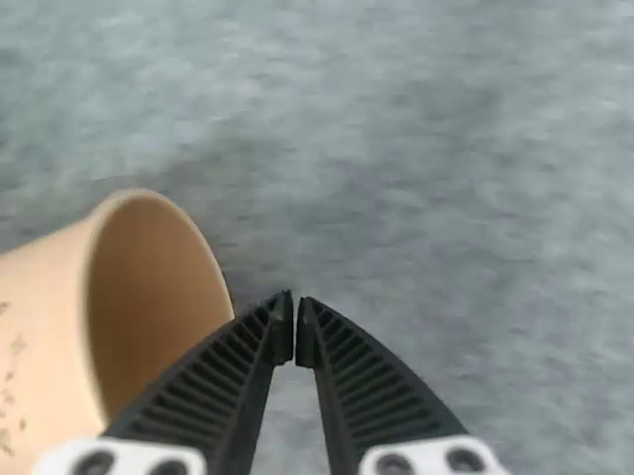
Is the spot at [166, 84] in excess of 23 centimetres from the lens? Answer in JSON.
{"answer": false}

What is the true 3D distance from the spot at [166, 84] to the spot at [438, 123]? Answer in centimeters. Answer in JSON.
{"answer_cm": 9.7}

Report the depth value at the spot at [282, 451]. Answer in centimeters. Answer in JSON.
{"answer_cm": 15.2}

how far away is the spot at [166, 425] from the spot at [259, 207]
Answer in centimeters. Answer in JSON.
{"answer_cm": 8.7}

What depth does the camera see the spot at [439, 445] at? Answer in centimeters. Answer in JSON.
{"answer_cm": 7.5}

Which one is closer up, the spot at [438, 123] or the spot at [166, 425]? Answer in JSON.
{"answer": "spot at [166, 425]"}

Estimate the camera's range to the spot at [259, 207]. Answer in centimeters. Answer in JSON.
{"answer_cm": 15.6}

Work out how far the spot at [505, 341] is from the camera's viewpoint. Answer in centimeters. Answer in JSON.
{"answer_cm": 15.3}

